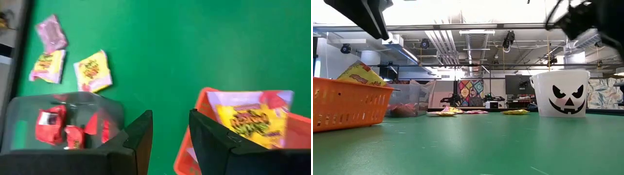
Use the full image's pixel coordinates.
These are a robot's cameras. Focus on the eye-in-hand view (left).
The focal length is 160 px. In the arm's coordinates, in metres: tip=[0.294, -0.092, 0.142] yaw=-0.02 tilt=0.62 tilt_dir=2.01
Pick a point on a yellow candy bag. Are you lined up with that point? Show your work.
Yellow candy bag: at (253, 118)
Going straight down, the gripper lands at: (192, 118)
Offset right in the image ≈ 0.071 m
Offset up in the image ≈ -0.001 m
Image right, in the arm's axes = (cos(yaw), sin(yaw)) = (cos(-0.02), sin(-0.02)) = (1.000, -0.020)
Image up, in the arm's axes = (-sin(yaw), cos(yaw)) = (0.020, 1.000)
Move = offset right · image right + offset up · image up = 0.071 · (1.000, -0.020) + (-0.001) · (0.020, 1.000) = (0.071, -0.002) m
Target = tip + move = (0.294, -0.092) + (0.071, -0.002) = (0.365, -0.094) m
Distance to move = √(0.071² + (-0.002)²) = 0.071 m
Lined up (within 0.02 m)? 0.071 ≥ 0.02, so no
